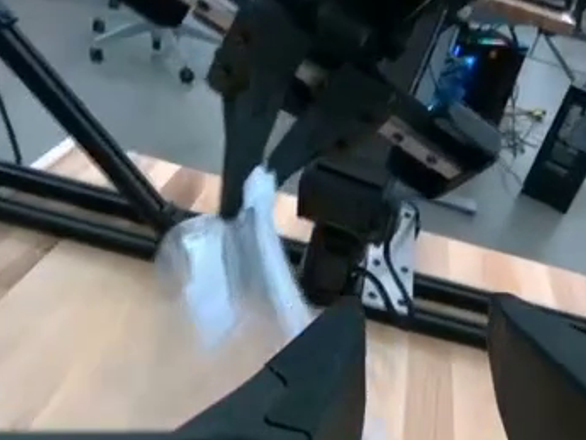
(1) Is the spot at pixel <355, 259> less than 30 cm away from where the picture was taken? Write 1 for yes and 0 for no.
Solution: 0
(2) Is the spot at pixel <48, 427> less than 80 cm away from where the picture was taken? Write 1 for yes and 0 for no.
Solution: 1
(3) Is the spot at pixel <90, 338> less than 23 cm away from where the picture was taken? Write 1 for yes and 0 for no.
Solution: 0
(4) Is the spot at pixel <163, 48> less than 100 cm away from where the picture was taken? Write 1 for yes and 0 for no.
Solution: 0
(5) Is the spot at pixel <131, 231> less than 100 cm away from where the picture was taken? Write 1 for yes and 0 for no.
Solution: 1
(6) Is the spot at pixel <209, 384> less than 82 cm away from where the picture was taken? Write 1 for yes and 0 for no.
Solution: 1
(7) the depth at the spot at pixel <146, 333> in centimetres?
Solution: 48.7
